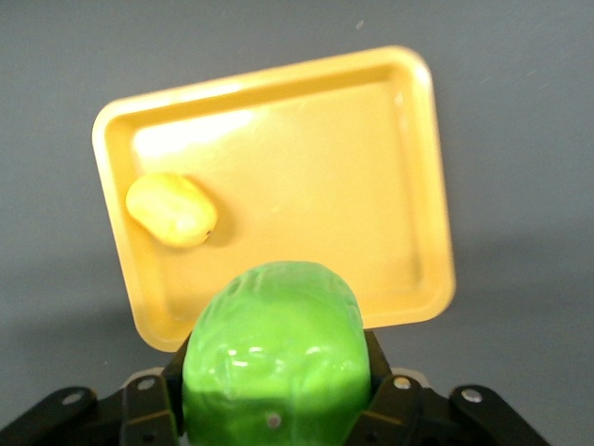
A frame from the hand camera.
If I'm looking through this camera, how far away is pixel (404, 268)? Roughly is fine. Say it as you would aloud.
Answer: thirty-eight centimetres
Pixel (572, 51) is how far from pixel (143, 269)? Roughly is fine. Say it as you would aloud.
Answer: forty-seven centimetres
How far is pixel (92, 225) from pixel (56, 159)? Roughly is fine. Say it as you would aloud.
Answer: eight centimetres
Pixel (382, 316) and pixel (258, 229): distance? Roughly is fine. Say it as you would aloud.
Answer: fifteen centimetres
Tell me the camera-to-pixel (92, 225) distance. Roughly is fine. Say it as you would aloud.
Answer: thirty-nine centimetres
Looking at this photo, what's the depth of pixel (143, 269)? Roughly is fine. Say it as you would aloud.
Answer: thirty-eight centimetres
